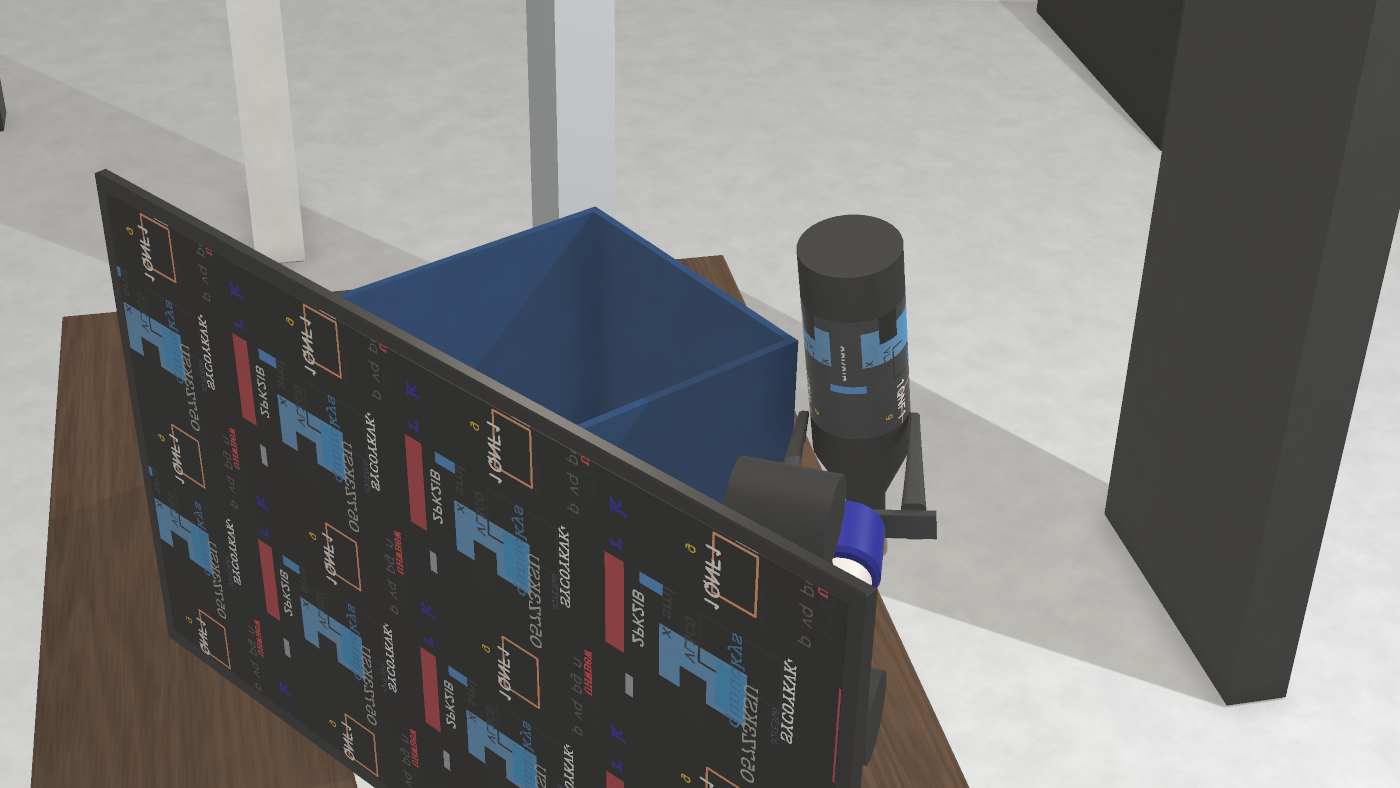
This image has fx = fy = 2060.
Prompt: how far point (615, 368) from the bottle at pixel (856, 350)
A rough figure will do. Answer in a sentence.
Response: The distance is about 0.3 m.

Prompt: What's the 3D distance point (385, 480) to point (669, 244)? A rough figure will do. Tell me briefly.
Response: Around 2.8 m, point to point.

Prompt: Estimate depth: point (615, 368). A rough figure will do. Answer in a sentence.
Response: I'd say 1.8 m.

